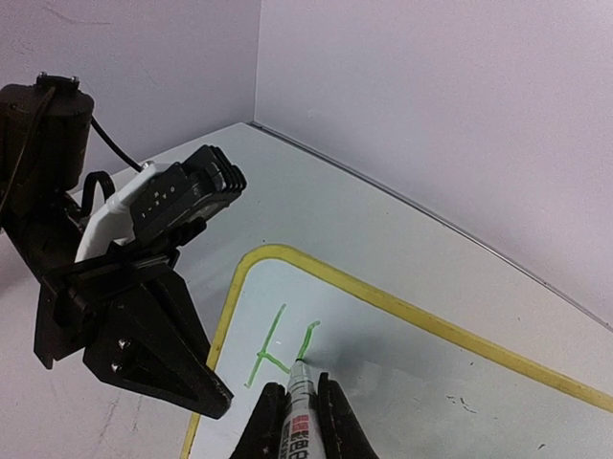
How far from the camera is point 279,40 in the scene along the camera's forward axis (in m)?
0.599

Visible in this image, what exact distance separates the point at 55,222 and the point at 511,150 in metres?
0.542

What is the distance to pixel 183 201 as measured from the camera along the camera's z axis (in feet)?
0.432

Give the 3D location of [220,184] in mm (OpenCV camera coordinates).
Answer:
(-32, -20, 133)

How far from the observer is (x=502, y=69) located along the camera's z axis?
14.48 inches

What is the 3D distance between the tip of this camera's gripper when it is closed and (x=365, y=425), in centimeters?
5.7

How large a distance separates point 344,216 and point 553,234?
34.2cm

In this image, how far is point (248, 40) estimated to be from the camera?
613 mm

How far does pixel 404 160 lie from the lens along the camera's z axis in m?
0.550

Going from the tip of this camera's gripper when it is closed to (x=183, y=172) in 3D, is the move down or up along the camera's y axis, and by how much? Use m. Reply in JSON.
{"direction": "up", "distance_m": 0.076}

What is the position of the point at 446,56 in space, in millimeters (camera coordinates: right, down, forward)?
(220, -262, 414)

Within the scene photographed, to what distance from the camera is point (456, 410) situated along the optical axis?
0.370ft

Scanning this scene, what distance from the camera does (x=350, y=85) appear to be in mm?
551

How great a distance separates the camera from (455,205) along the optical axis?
1.704ft

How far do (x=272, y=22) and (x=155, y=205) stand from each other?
61.5 centimetres

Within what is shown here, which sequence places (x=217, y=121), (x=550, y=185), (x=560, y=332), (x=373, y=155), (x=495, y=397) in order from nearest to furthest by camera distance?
(x=495, y=397), (x=560, y=332), (x=550, y=185), (x=373, y=155), (x=217, y=121)

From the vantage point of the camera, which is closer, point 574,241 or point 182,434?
point 182,434

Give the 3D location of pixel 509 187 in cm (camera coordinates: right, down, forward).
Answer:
(32.6, -6.8, 44.1)

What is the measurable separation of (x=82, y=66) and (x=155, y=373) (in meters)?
0.472

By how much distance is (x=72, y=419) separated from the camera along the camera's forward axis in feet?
0.730

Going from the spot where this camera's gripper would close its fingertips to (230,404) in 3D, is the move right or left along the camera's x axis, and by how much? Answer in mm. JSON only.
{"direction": "left", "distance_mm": 38}

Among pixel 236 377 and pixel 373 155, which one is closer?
pixel 236 377

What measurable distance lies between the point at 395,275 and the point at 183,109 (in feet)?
1.607

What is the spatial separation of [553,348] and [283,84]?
26.51 inches

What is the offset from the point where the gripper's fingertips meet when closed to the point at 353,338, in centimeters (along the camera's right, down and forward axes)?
(2.0, -0.8, 3.3)

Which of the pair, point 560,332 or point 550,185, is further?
point 550,185

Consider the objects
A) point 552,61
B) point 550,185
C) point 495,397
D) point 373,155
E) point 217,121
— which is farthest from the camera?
point 217,121
